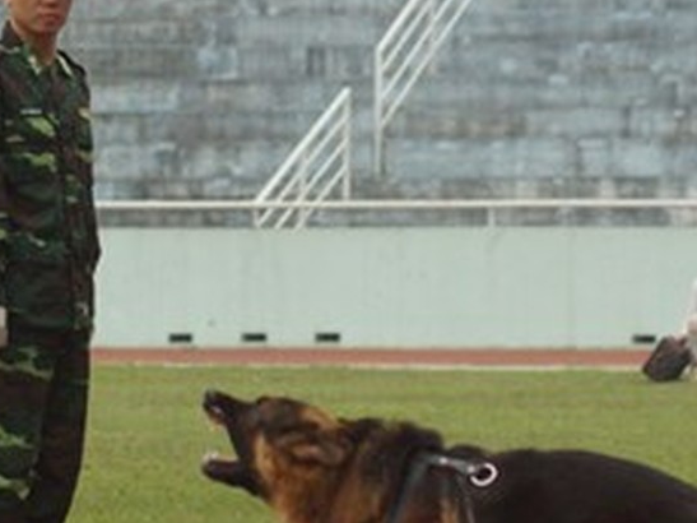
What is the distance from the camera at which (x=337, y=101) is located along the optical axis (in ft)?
167

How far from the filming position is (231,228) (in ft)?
158

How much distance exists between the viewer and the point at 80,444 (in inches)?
656

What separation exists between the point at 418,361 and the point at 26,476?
28342mm

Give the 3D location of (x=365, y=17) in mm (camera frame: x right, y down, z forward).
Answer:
(179, -2644, 52514)

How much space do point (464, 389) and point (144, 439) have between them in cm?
756

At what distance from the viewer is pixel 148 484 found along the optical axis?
83.3ft

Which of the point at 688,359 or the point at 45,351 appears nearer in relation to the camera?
the point at 45,351

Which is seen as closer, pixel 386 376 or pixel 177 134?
pixel 386 376

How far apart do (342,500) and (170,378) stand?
90.5ft

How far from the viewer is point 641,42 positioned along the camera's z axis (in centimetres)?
5104

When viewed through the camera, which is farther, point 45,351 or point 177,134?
point 177,134

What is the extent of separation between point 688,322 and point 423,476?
29.0 metres

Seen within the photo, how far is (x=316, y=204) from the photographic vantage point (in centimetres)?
4847

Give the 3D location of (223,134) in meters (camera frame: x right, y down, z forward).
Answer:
(-1.33, -1.36, 51.73)

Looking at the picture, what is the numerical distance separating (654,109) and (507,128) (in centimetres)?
155

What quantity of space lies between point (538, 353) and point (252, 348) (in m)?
2.85

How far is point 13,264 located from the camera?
53.0 feet

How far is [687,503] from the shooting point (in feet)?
40.2

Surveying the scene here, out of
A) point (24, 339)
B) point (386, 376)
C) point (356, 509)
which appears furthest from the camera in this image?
point (386, 376)

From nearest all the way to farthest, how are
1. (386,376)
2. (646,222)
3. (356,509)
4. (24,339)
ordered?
(356,509), (24,339), (386,376), (646,222)

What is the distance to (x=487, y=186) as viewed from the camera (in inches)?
1968

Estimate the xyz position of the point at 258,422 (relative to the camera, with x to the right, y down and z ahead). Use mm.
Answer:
(-233, 416, 12479)
